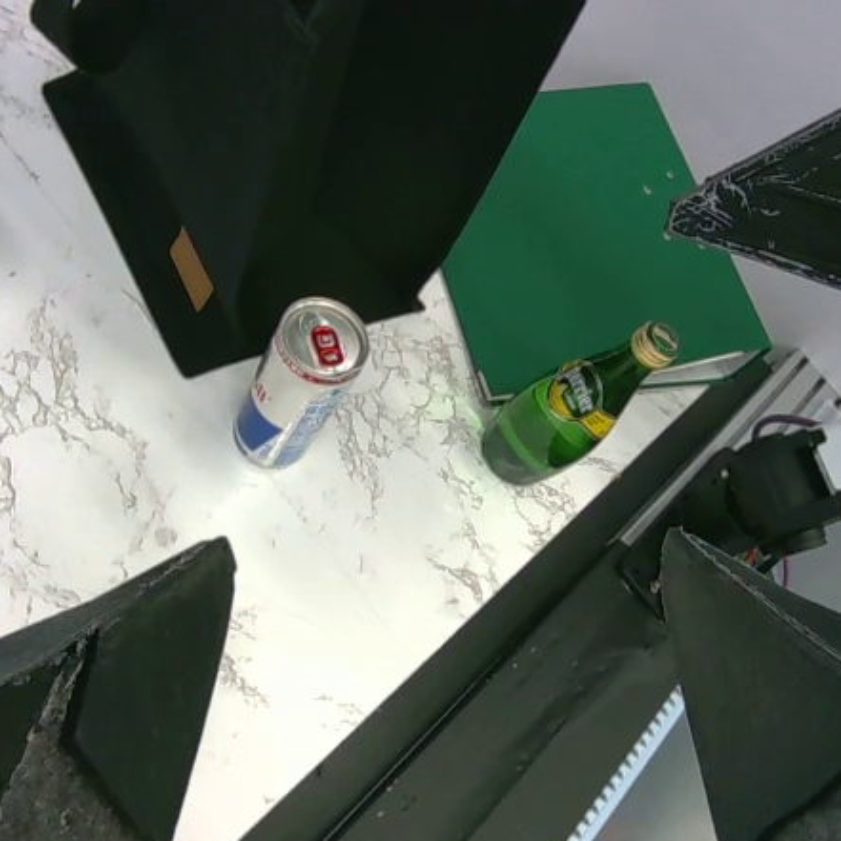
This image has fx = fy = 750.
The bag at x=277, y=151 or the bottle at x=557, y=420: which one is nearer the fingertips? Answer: the bag
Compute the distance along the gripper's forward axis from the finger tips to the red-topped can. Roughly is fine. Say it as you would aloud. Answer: twenty-two centimetres
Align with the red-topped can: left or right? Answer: left
